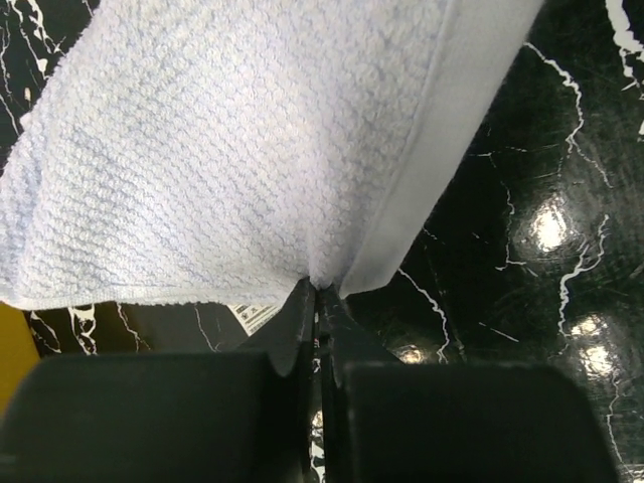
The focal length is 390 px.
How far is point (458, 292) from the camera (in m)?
0.15
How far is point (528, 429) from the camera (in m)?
0.03
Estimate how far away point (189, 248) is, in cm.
14.0
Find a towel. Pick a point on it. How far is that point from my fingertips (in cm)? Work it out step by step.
Where the fingertips would meet: at (318, 296), depth: about 14.9 cm
Towel: at (222, 151), depth: about 12.6 cm
Forward = object depth - fingertip depth = 12.6 - 14.9 = -2.3 cm
Right of the fingertips: about -3.0 cm
Down from the fingertips: about -4.9 cm
Distance = sqrt(forward^2 + right^2 + down^2) = sqrt((-2.3)^2 + (-3.0)^2 + (-4.9)^2) = 6.2 cm
